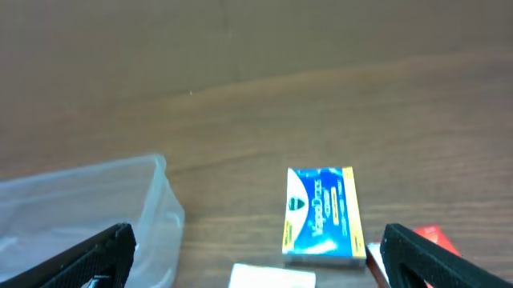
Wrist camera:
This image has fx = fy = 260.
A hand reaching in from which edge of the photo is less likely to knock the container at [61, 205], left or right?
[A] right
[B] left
A
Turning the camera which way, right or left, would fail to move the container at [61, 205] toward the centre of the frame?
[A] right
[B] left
A
